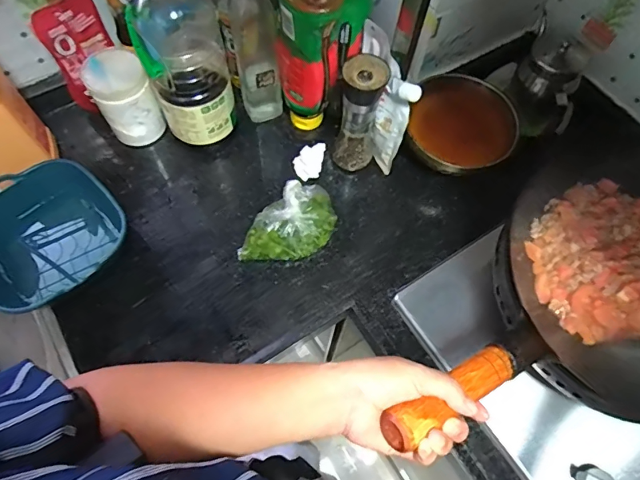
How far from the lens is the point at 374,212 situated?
684 millimetres

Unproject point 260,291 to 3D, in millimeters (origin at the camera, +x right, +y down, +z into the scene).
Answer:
(-83, 72, 624)

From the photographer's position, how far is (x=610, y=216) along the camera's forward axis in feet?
1.830

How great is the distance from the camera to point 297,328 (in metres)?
0.605

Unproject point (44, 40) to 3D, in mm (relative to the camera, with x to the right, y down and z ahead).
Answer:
(-373, -270, 608)

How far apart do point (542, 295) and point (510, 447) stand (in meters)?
0.469

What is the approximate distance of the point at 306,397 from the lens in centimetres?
36.3

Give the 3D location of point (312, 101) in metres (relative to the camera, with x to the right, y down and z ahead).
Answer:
(-0.011, -0.203, 0.656)

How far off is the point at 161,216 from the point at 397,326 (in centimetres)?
37.6

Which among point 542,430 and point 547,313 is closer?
point 547,313

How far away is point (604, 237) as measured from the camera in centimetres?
55.4

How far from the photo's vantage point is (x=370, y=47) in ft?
1.986

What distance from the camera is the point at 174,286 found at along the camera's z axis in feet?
2.036

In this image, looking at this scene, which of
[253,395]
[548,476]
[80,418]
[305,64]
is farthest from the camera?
[548,476]

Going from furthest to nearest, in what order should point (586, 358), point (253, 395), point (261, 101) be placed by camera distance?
point (261, 101) → point (586, 358) → point (253, 395)

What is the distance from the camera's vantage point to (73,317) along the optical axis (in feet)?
1.913

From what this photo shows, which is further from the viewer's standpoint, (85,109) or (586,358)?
(85,109)

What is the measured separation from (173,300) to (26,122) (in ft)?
1.020

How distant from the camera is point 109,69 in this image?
66.6 cm

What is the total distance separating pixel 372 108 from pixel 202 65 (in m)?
0.228

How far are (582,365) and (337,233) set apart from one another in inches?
13.64

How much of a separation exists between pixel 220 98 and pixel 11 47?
31.3 centimetres

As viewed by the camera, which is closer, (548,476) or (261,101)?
(261,101)
